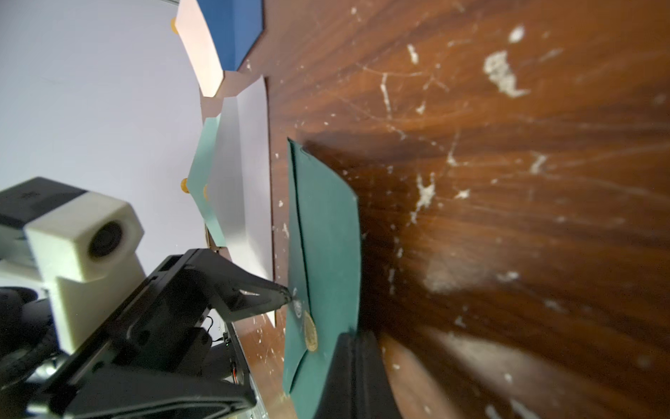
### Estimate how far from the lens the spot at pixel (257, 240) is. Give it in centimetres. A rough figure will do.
Approximately 26 centimetres.

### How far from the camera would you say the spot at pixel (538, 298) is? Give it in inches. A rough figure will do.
That's 2 inches.

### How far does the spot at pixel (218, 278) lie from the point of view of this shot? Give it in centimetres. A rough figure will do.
19 centimetres.

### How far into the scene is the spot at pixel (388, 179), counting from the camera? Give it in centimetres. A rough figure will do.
10 centimetres from the camera.

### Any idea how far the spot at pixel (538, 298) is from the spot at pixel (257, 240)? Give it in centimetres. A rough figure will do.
roughly 24 centimetres

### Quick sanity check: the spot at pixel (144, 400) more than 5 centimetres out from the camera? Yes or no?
yes

